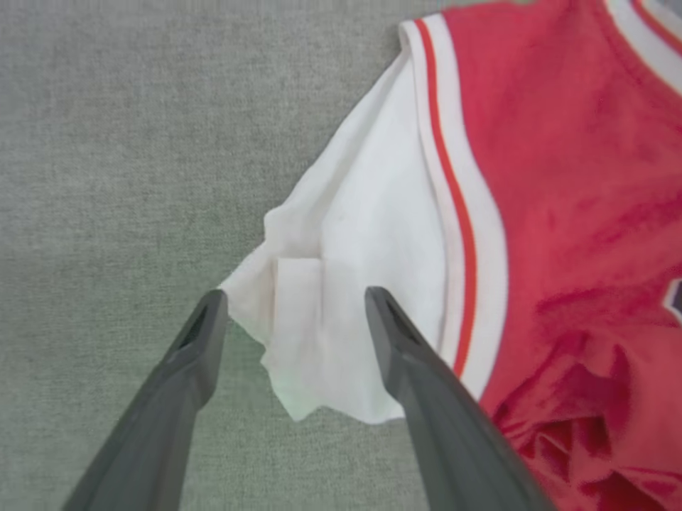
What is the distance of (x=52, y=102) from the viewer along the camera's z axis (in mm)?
120

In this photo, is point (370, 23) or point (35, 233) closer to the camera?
point (35, 233)

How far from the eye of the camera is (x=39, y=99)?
0.390 feet

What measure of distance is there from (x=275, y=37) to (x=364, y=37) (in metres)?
0.04

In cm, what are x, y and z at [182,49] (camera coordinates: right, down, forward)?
(-6.4, -8.4, 13.1)

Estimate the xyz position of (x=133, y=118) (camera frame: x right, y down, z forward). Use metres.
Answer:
(-0.081, -0.054, 0.125)

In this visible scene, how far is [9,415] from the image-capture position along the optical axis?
0.12m

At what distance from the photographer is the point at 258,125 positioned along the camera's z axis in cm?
13.3

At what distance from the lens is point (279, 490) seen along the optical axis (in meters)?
0.14

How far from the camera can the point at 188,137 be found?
12.8 centimetres

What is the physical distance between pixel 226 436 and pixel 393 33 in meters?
0.18

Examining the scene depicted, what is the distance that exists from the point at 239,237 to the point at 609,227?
0.14 meters

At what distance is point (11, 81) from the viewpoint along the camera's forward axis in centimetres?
11.7

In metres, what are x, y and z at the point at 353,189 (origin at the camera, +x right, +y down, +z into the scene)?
(0.004, -0.023, 0.122)

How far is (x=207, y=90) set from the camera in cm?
13.1

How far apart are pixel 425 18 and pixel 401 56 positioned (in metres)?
0.01

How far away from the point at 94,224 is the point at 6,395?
0.07 m

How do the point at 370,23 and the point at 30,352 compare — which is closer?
the point at 30,352

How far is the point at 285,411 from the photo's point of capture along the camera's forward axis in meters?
0.14

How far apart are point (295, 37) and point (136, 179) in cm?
8.7

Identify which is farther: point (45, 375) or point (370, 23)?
point (370, 23)
